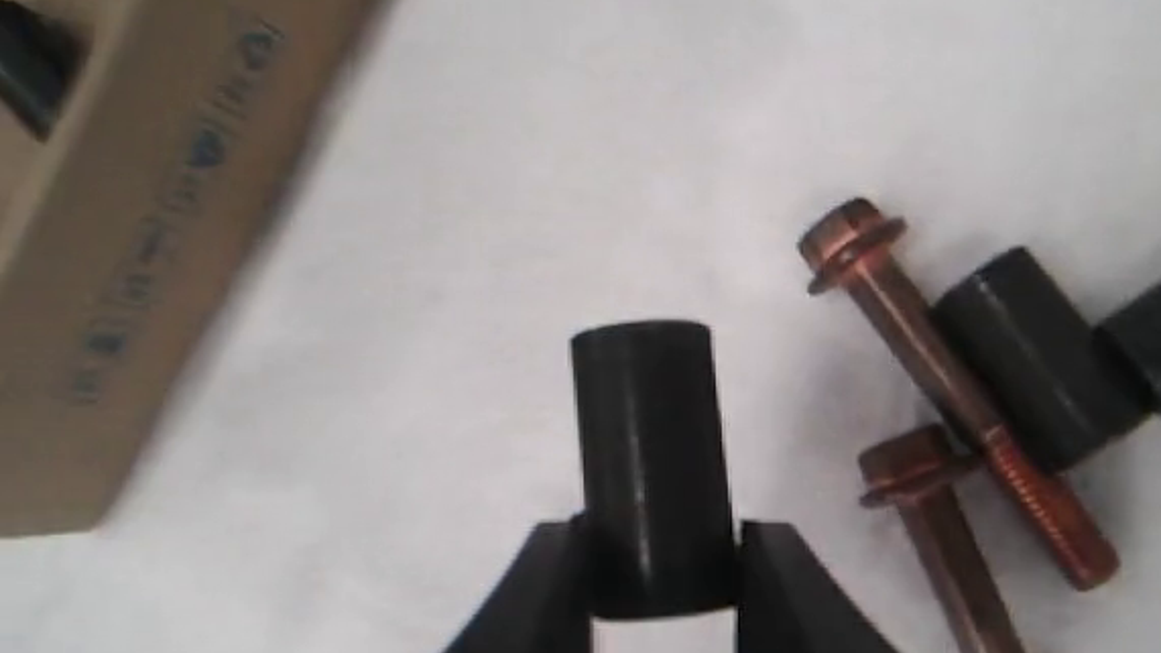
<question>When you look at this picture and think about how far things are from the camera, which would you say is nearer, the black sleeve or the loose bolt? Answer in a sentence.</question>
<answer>The black sleeve is closest.</answer>
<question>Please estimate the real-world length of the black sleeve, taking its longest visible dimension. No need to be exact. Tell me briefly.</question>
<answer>Roughly 34 mm.</answer>
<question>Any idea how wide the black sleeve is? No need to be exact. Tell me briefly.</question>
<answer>Looks like 17 mm.</answer>
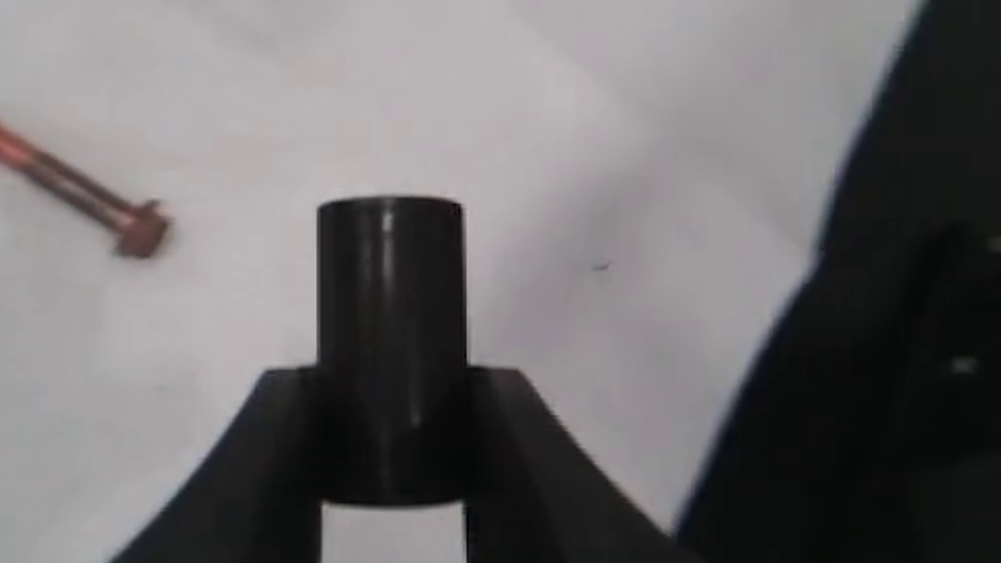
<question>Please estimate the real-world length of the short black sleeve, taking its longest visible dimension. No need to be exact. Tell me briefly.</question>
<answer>Roughly 33 mm.</answer>
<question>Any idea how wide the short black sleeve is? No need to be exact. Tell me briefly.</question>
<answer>Looks like 17 mm.</answer>
